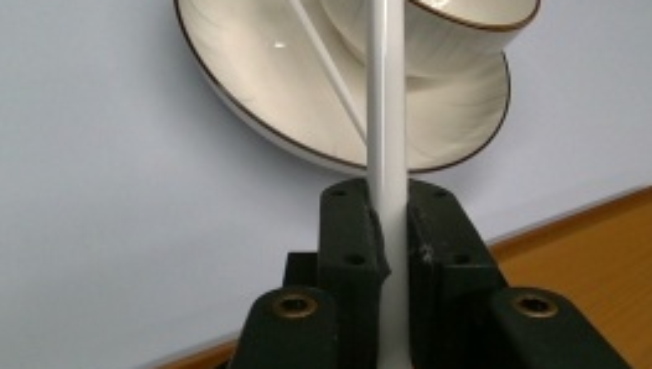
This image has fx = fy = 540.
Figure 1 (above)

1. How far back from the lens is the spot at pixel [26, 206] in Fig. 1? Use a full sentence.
The distance from the camera to the spot at pixel [26, 206] in Fig. 1 is 207mm.
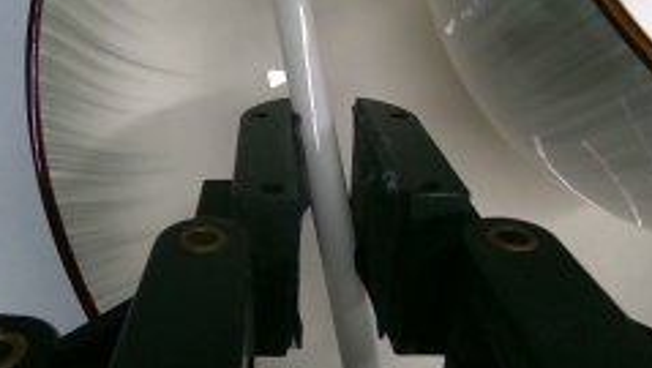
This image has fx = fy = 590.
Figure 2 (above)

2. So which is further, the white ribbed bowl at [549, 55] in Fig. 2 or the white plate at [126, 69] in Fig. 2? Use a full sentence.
Of the white ribbed bowl at [549, 55] in Fig. 2 and the white plate at [126, 69] in Fig. 2, the camera is farther from the white plate.
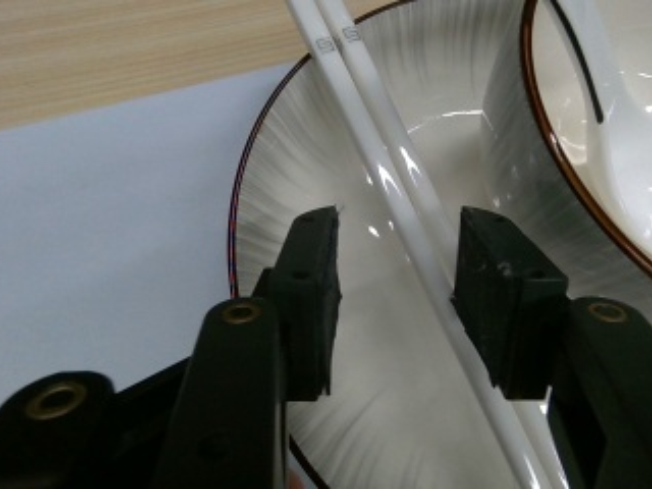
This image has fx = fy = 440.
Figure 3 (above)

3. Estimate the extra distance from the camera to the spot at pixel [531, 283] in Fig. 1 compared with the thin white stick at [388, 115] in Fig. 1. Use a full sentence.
Relative to the thin white stick at [388, 115] in Fig. 1, the spot at pixel [531, 283] in Fig. 1 is further back by 161mm.
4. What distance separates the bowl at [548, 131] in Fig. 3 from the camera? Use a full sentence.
The bowl at [548, 131] in Fig. 3 is at a depth of 80mm.
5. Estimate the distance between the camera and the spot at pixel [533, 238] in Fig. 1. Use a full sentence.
The camera sees the spot at pixel [533, 238] in Fig. 1 at a depth of 272mm.
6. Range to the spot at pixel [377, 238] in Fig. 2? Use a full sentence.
The scene depth at the spot at pixel [377, 238] in Fig. 2 is 85mm.
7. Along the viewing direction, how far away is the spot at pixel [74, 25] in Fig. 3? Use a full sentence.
Along the camera's viewing axis, the spot at pixel [74, 25] in Fig. 3 is 189mm out.
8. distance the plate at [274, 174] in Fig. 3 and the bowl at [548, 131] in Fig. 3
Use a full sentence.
Between the plate at [274, 174] in Fig. 3 and the bowl at [548, 131] in Fig. 3, the distance is 74mm.
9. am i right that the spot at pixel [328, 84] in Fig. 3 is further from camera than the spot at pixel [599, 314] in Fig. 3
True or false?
True.
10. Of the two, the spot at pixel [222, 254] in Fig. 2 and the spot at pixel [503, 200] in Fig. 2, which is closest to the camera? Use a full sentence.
Comparing the spot at pixel [222, 254] in Fig. 2 and the spot at pixel [503, 200] in Fig. 2, the smaller distance from the camera belongs to the spot at pixel [222, 254] in Fig. 2.
